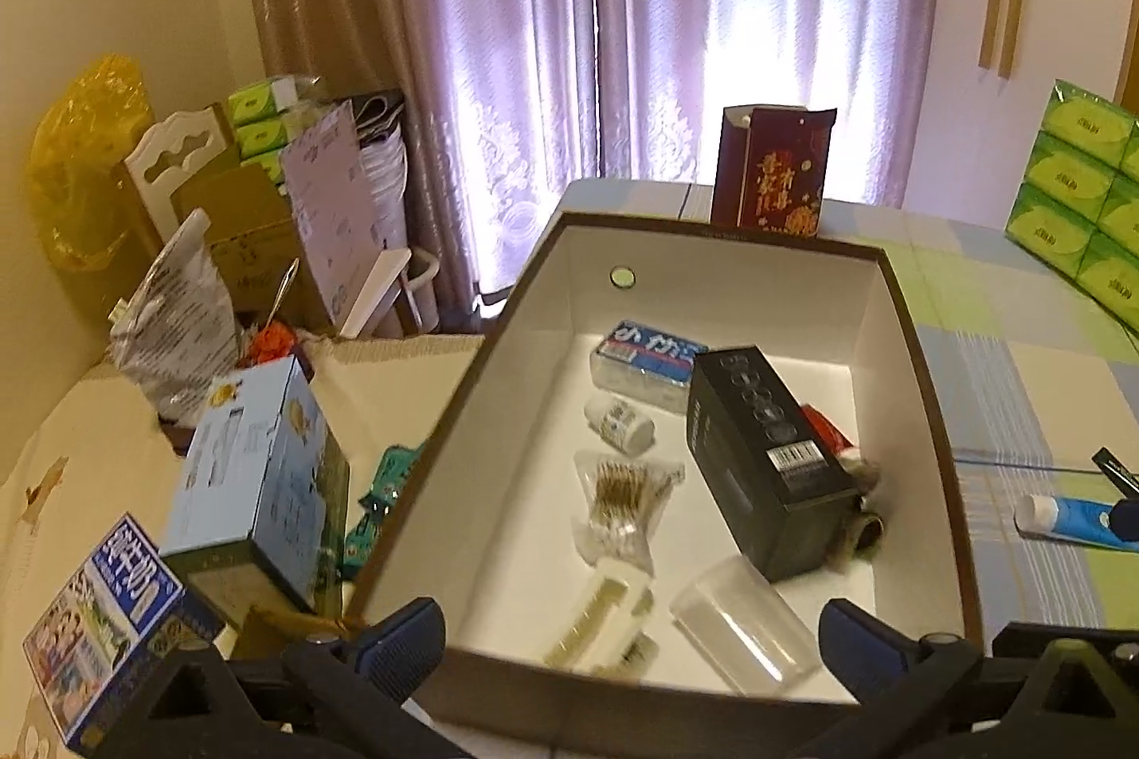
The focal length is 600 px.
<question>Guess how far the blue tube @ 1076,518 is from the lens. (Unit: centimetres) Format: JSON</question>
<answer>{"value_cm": 33.3}</answer>
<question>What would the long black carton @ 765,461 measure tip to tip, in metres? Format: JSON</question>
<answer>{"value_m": 0.131}</answer>
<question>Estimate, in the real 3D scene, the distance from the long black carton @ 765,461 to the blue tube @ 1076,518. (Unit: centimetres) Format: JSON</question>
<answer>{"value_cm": 25.3}</answer>
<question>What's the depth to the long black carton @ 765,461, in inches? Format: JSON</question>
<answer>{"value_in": 11.4}</answer>
